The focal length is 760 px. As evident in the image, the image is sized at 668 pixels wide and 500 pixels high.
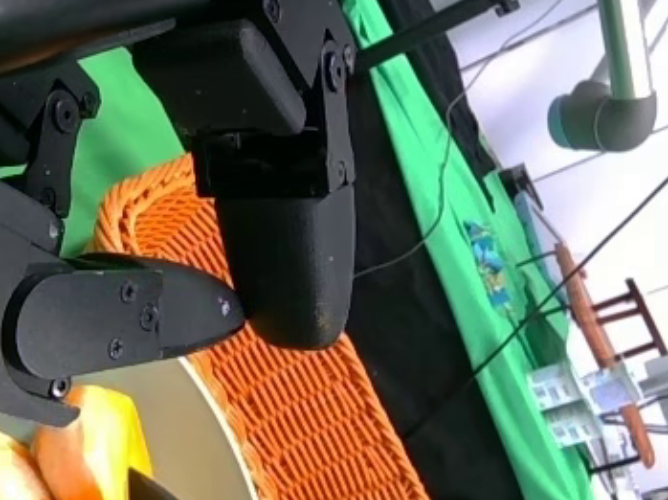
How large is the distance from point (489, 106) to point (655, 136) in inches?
16.77

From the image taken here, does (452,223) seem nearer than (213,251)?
No

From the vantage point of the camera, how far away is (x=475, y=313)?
38.80 inches

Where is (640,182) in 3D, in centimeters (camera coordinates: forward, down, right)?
(208.1, -18.0, 80.3)

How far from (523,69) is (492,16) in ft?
0.521

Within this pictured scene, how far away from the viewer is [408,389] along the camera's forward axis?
1.019 meters

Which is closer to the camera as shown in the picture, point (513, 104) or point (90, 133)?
point (90, 133)

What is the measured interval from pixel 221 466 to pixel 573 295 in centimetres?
89.3

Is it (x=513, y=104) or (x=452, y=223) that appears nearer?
(x=452, y=223)

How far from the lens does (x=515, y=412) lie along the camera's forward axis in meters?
1.003

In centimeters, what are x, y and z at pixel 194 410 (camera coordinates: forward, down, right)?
(30.2, 6.5, -5.7)

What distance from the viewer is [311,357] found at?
485 millimetres

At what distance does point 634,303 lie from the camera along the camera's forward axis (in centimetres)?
124.0

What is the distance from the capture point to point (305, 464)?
48.6 cm

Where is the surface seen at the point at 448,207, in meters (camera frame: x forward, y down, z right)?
(1.037, -0.058, 0.152)

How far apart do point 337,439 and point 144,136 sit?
0.793ft

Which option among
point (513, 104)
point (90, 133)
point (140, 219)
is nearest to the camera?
point (140, 219)

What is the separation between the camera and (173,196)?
1.322ft

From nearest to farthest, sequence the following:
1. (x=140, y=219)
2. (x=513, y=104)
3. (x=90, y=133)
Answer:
(x=140, y=219) < (x=90, y=133) < (x=513, y=104)

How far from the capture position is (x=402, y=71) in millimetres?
1039

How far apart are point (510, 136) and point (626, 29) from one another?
641 millimetres

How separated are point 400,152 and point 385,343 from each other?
0.820 ft

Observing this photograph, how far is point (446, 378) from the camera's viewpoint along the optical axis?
1.007m
